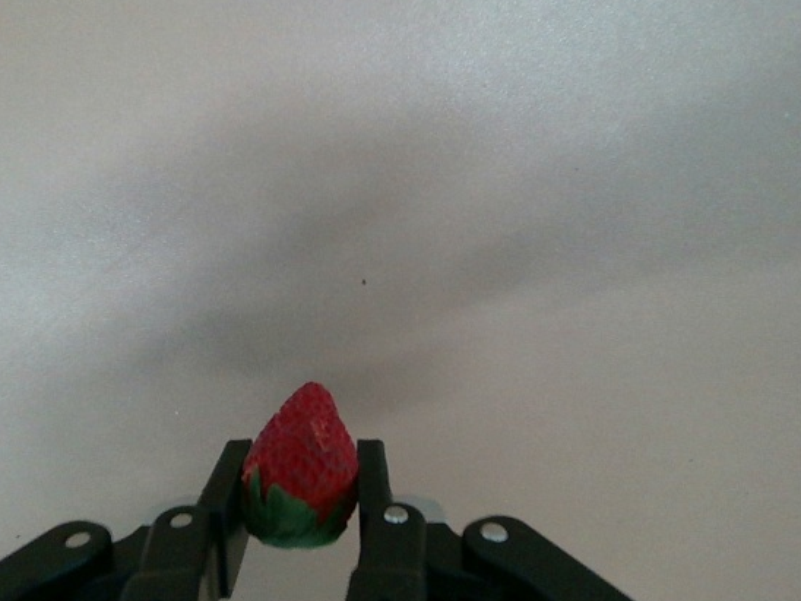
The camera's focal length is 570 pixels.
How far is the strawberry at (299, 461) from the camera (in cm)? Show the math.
Actual span ~ 4.0 cm
Edge pixels: (299, 388), (299, 546)
Span in pixels = 546 - 388 = 158 px
Depth = focal length * actual span / span in pixels = 570 * 4.0 / 158 = 14.4 cm
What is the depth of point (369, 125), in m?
0.229
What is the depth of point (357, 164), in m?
0.234
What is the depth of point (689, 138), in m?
0.213
